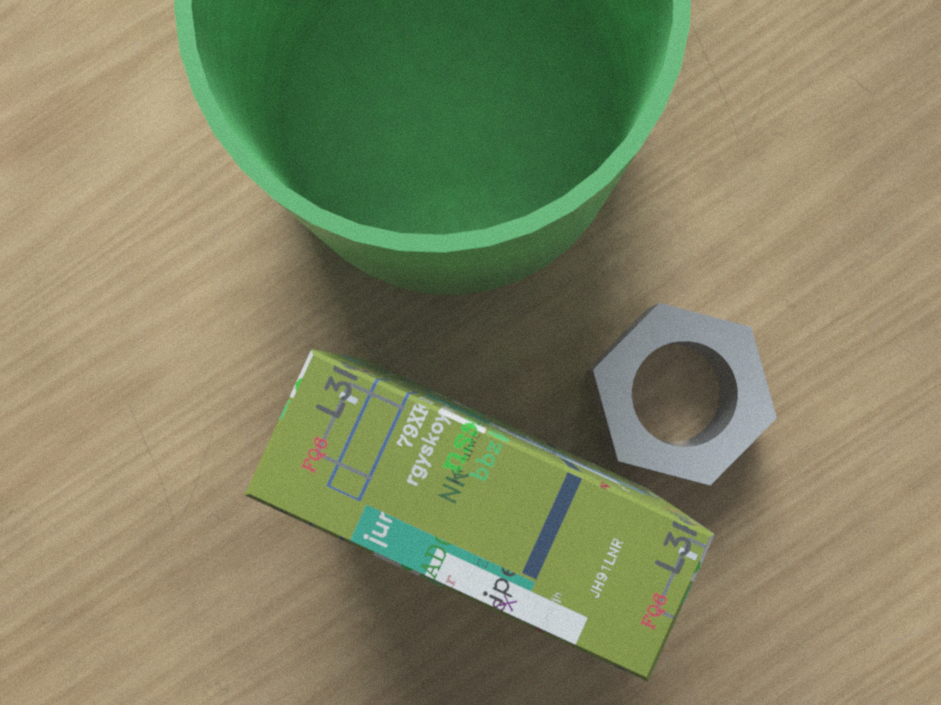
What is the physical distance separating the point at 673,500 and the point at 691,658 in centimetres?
4.0

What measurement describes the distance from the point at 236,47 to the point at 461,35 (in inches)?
2.91

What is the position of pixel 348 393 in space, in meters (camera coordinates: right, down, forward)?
(-0.022, 0.007, 0.194)

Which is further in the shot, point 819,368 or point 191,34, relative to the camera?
point 819,368

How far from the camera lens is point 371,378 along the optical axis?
0.194 metres

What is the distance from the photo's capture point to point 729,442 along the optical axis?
10.13 inches

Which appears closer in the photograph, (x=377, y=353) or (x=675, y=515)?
(x=675, y=515)

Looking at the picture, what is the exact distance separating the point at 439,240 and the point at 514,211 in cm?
9.2

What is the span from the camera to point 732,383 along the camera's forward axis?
0.862ft

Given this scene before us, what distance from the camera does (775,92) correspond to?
0.918 ft

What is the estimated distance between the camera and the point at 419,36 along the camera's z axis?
0.910ft

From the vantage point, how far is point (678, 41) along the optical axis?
0.187 meters

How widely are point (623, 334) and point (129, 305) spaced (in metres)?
0.126

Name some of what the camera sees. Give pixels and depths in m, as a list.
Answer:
- box [481, 509]: 0.193 m

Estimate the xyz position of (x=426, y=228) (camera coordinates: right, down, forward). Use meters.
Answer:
(-0.011, -0.031, 0.276)

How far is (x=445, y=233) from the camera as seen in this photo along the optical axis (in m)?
0.276

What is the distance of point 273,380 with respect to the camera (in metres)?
0.280

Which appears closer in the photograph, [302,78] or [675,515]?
[675,515]
